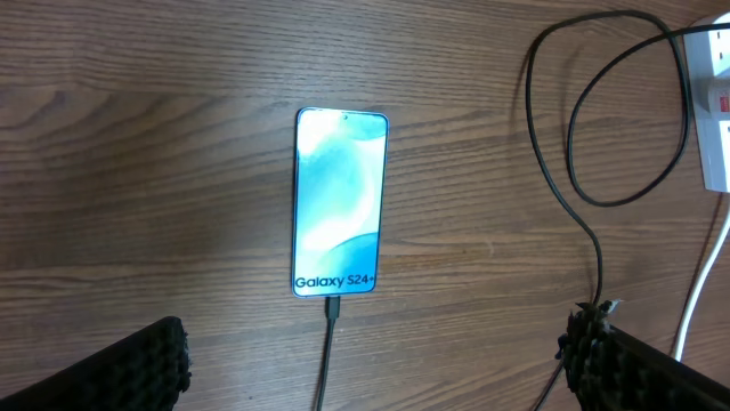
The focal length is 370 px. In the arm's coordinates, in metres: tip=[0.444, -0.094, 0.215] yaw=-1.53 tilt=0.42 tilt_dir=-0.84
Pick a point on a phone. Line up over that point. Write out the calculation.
Phone: at (340, 136)
Spot straight below the gripper: (275, 196)
Gap right in the picture ≈ 0.051 m
Gap up in the picture ≈ 0.048 m
Picture right, in the arm's axes = (cos(yaw), sin(yaw)) = (cos(-1.53), sin(-1.53)) = (0.041, -0.999)
Picture up, in the arm's axes = (-sin(yaw), cos(yaw)) = (0.999, 0.041)
Move = gap right × picture right + gap up × picture up = 0.051 × (0.041, -0.999) + 0.048 × (0.999, 0.041) = (0.050, -0.049) m
Target = tip + move = (0.444, -0.094) + (0.050, -0.049) = (0.494, -0.143) m
Distance to move = √(0.050² + (-0.049)²) = 0.070 m
Lined up before the move (within 0.02 m)? 0.070 ≥ 0.02, so no
